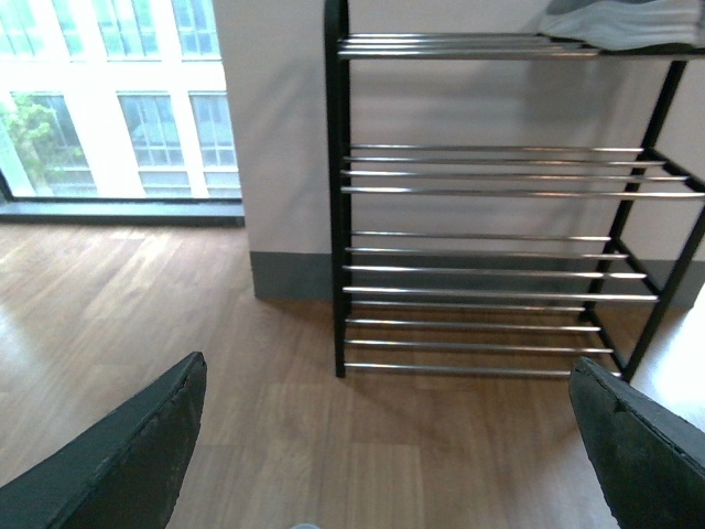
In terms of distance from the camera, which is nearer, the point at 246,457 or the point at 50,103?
the point at 246,457

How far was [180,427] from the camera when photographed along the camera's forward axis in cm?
8.5

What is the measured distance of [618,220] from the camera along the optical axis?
821mm

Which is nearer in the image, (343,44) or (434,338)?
(343,44)

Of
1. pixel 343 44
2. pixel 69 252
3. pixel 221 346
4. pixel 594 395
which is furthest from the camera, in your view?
pixel 69 252

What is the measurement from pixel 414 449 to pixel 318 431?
148 millimetres

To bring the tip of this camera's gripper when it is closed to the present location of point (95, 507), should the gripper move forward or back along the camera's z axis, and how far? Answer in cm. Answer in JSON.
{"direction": "back", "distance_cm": 3.9}

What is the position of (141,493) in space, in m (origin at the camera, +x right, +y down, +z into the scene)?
(-0.036, 0.038, 0.074)

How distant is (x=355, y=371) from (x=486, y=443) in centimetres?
24.4

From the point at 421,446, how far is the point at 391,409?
0.260 feet

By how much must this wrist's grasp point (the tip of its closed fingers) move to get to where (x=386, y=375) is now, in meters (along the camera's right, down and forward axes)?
(0.051, 0.163, 0.672)

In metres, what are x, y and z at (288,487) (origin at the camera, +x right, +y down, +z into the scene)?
(-0.090, 0.302, 0.604)

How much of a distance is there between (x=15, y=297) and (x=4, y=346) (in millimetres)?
193

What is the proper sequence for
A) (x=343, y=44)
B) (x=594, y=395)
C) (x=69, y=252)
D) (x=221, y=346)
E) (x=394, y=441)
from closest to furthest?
(x=594, y=395), (x=343, y=44), (x=394, y=441), (x=221, y=346), (x=69, y=252)

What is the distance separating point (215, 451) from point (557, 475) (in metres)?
0.497

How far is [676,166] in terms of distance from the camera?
23.39 inches

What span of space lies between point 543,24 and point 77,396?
91.3 centimetres

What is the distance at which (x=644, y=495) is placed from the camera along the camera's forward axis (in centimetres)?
7.6

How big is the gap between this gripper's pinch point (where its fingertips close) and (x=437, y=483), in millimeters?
588

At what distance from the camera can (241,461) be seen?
0.637 metres

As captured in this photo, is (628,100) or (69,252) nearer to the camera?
(628,100)

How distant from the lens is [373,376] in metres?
0.770

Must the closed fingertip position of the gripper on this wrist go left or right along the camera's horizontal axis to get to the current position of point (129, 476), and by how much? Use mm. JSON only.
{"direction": "left", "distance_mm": 44}

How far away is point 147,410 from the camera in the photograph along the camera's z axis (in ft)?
0.250

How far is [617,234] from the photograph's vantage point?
0.833m

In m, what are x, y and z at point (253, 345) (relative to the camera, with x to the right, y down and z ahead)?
(-0.188, 0.144, 0.836)

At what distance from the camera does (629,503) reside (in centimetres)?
7.8
